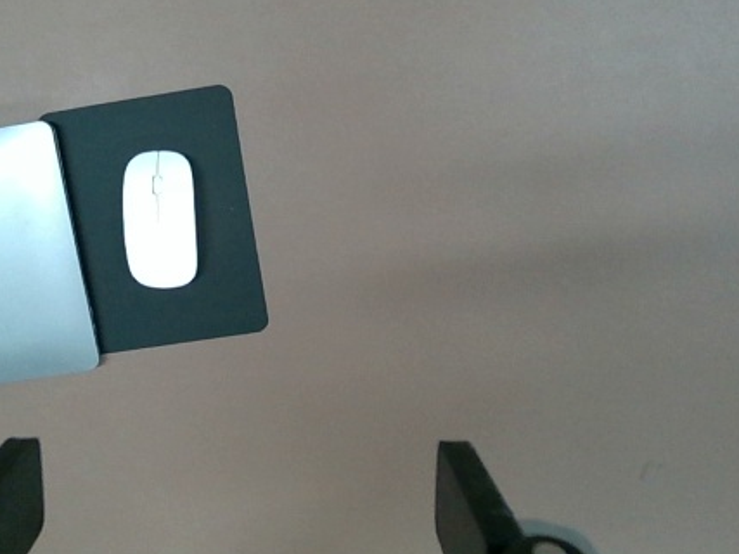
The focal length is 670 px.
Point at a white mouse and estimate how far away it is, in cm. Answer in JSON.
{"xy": [158, 187], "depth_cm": 54.0}
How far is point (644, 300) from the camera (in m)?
0.561
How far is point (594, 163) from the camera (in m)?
0.547
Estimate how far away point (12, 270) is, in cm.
55.7
